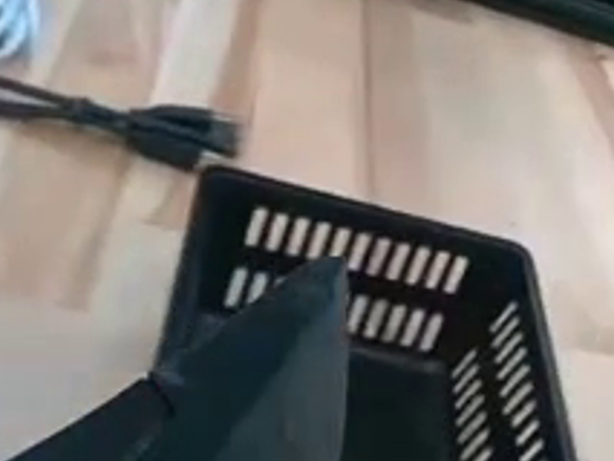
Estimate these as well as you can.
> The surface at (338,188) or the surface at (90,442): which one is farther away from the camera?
the surface at (338,188)
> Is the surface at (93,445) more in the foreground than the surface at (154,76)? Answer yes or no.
yes
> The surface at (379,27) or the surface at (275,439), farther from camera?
the surface at (379,27)
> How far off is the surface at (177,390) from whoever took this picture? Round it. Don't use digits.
eight centimetres
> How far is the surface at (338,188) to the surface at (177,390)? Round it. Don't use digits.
thirty-three centimetres
